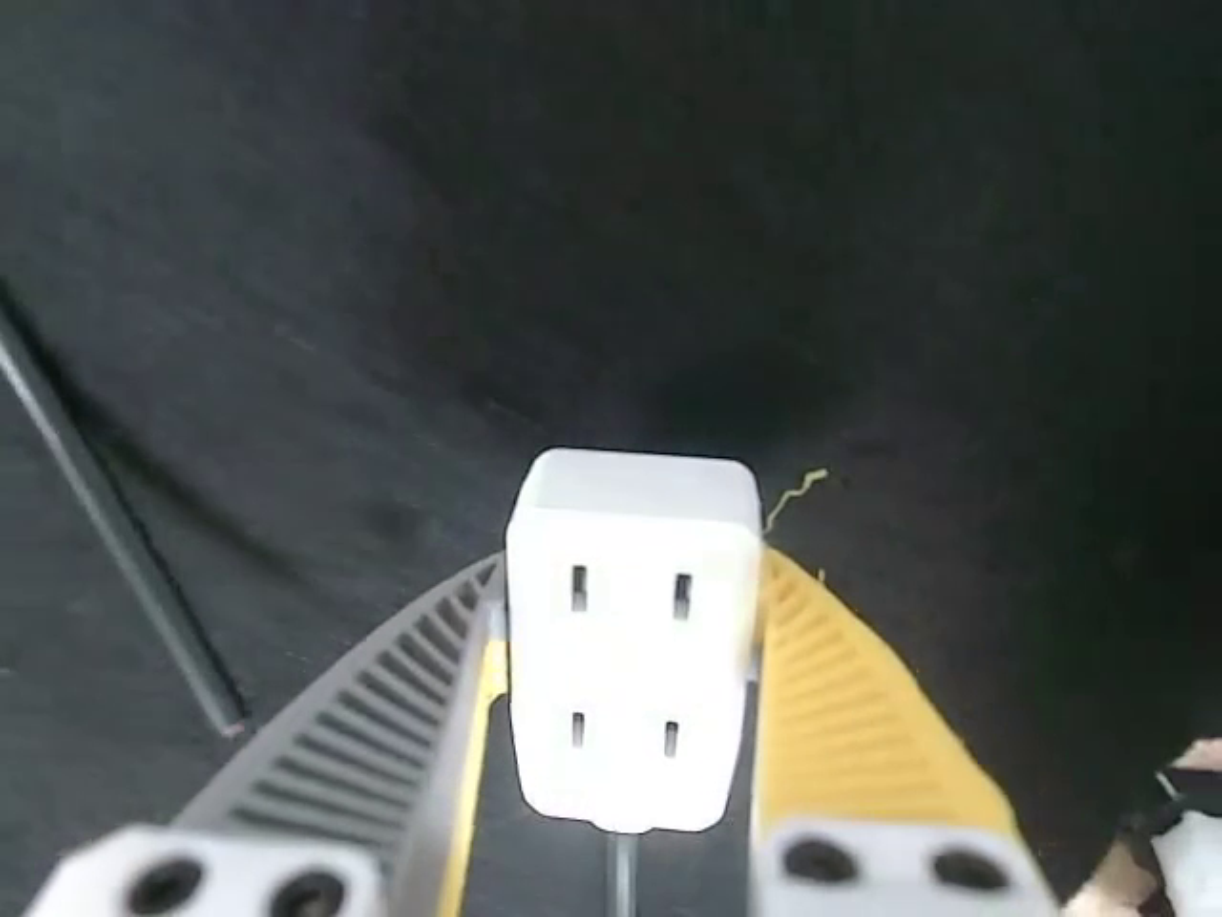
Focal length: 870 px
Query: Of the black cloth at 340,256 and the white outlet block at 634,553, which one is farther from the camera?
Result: The black cloth
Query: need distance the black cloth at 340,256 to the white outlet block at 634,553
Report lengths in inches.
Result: 2.6 in
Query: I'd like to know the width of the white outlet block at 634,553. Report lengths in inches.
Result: 1.2 in
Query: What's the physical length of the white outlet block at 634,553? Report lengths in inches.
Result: 2.2 in
